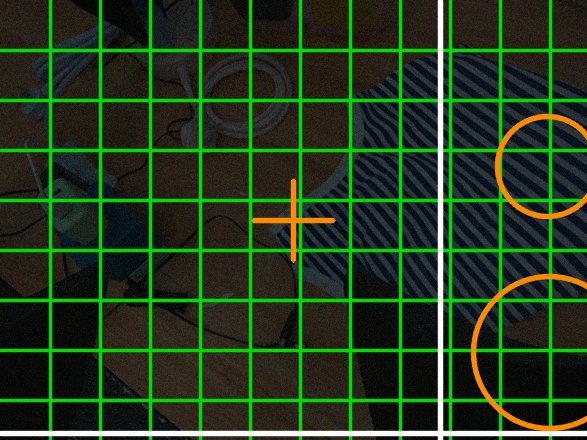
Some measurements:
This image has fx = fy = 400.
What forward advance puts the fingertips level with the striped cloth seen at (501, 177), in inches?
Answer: 6.0
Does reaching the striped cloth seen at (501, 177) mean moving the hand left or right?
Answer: right
